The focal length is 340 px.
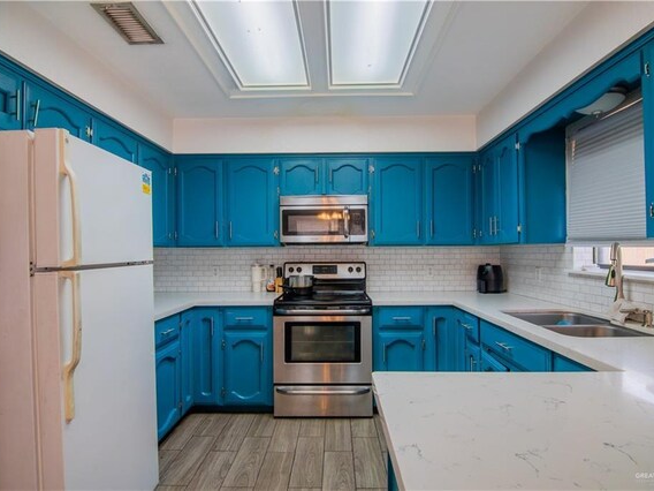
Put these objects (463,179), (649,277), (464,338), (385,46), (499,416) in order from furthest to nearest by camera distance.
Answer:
(463,179) → (464,338) → (385,46) → (649,277) → (499,416)

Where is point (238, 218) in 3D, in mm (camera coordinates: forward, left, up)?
(3081, 783, 241)

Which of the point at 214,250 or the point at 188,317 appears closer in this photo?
the point at 188,317

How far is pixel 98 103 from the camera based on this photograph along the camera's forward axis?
6.95 feet

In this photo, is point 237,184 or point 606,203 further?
point 237,184

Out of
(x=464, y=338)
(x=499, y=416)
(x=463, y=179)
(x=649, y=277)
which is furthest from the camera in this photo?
(x=463, y=179)

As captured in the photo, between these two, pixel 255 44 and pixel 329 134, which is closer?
pixel 255 44

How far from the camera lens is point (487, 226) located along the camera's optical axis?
2.87 meters

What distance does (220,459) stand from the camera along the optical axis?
2.19 metres

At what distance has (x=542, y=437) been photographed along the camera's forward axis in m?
0.71

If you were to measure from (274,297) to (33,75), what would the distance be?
200 centimetres

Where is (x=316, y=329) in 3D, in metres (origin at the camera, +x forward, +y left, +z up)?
(2.72, 0.08, -0.66)

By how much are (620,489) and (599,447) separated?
13 cm

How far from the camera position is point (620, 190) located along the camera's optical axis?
1.94 meters

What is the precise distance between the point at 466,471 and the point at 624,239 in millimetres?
1996

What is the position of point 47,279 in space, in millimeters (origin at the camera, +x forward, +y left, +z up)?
(1241, 992, -121)

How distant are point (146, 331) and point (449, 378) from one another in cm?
148

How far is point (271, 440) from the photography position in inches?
94.3

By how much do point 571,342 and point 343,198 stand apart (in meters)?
1.99

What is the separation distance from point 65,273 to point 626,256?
2.81m

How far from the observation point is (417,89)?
2512 mm

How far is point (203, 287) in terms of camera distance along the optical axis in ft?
11.0

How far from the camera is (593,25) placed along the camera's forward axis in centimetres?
159
